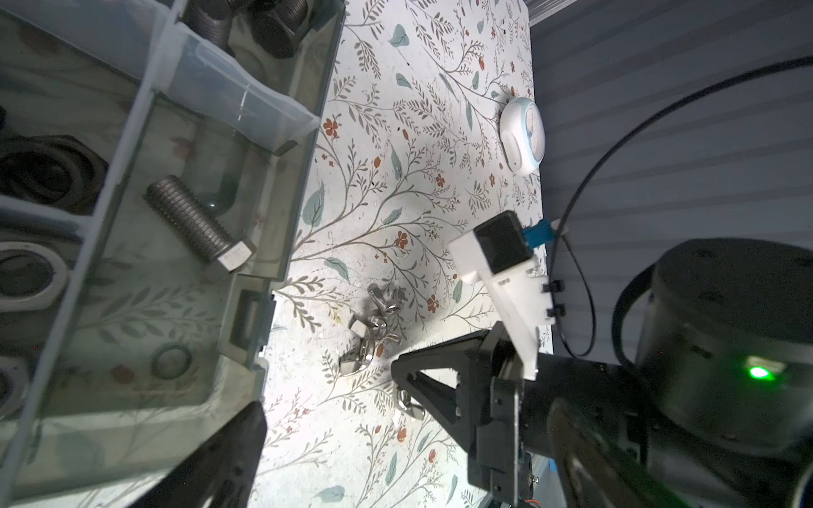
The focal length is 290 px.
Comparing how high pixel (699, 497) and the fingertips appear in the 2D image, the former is lower.
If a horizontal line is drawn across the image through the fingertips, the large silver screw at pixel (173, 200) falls above it.
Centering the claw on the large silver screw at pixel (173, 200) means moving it 10.8 cm left and 4.9 cm up.
